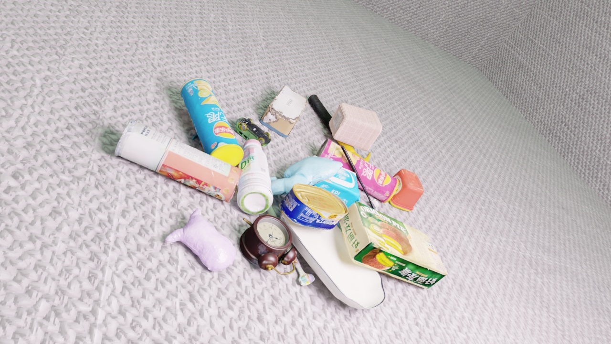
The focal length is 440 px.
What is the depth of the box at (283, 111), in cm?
116.8
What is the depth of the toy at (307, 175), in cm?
92.5
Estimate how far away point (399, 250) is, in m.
0.875
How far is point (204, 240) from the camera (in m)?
0.684
